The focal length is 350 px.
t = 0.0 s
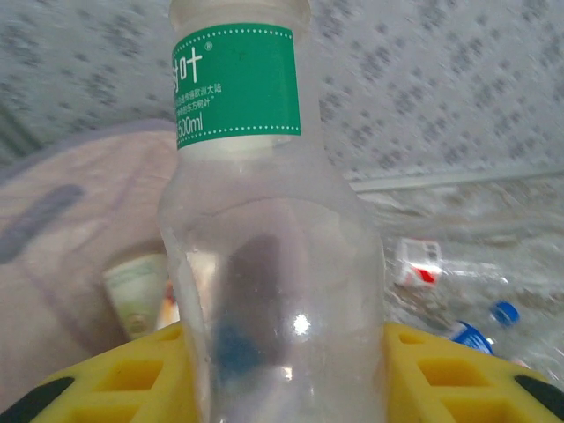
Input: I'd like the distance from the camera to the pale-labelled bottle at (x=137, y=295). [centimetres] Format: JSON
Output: {"answer_cm": 36.1}
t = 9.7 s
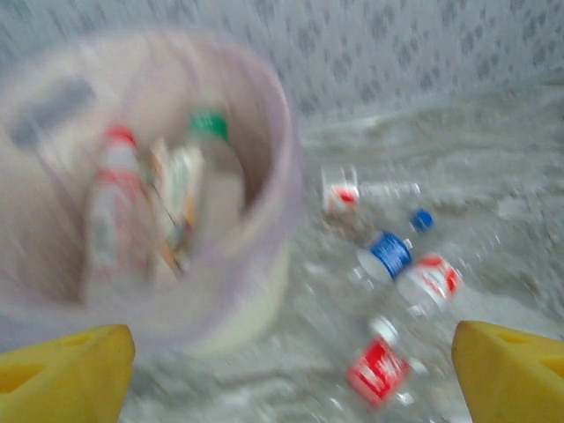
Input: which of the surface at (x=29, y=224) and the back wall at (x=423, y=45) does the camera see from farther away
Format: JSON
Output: {"answer": "back wall at (x=423, y=45)"}
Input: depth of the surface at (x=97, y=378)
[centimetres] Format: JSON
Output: {"answer_cm": 7.8}
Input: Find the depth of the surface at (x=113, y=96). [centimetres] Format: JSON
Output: {"answer_cm": 34.7}
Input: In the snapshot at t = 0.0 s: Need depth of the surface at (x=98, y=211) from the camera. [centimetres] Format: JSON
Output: {"answer_cm": 33.2}
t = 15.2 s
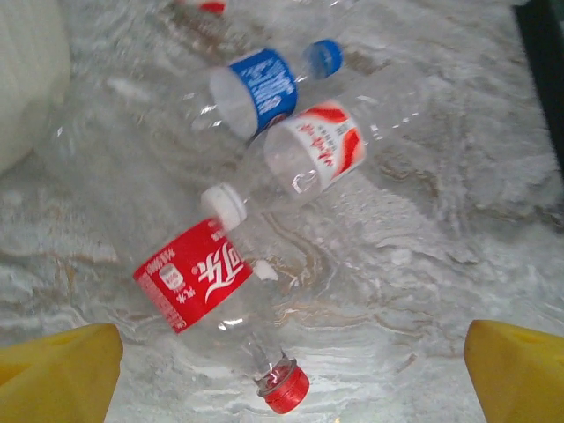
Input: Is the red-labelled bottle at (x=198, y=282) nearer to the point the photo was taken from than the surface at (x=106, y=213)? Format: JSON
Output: {"answer": true}
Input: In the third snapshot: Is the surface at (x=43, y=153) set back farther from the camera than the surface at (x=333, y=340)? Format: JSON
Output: {"answer": false}
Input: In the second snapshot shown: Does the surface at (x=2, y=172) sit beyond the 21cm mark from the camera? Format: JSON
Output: {"answer": true}
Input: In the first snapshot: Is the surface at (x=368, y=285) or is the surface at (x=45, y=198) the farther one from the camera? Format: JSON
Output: {"answer": "surface at (x=45, y=198)"}
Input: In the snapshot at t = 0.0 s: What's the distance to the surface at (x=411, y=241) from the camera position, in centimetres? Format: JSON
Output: {"answer_cm": 49.0}
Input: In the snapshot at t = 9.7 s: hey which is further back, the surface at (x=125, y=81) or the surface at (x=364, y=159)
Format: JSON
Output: {"answer": "surface at (x=364, y=159)"}
